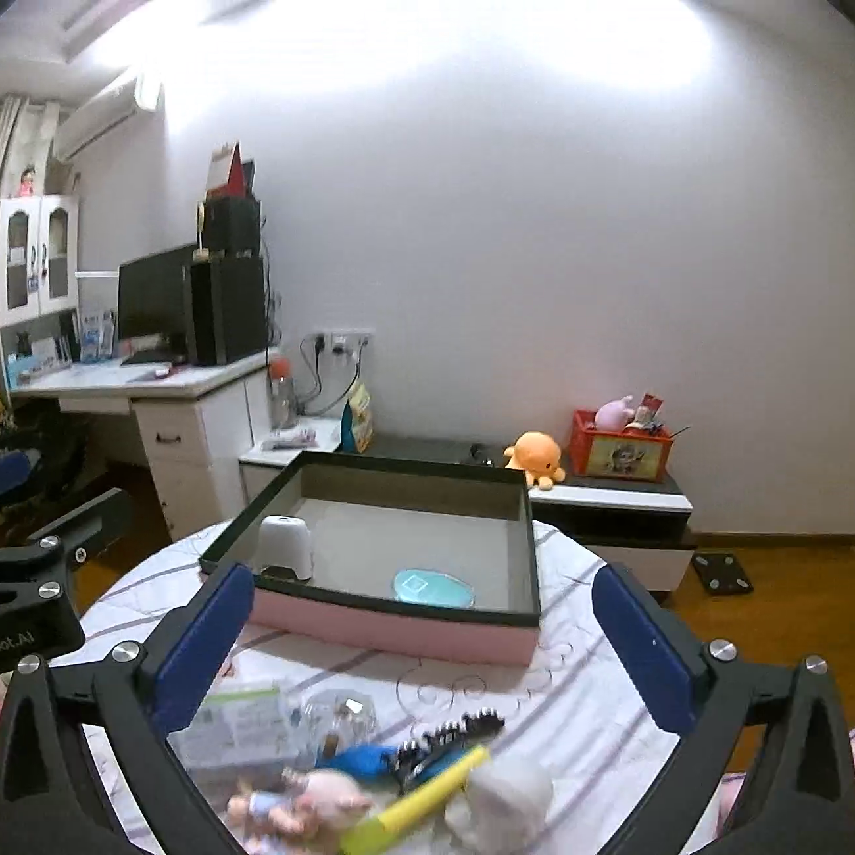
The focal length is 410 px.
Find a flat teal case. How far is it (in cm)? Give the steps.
Position in the image: (434, 585)
Endpoints: (392, 583), (473, 593)
Size in pixels = √((473 − 392)² + (593 − 583)²) = 82 px
True size ≈ 6.5 cm
Distance = focal length × true size / size in pixels = 410 × 6.5 / 82 = 32.5 cm
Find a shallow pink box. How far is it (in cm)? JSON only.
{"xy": [389, 621], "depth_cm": 27.2}
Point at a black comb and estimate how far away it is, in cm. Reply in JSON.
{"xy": [454, 730], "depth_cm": 20.8}
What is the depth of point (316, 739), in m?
0.18
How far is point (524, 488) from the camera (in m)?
0.45
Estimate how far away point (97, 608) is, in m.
0.28
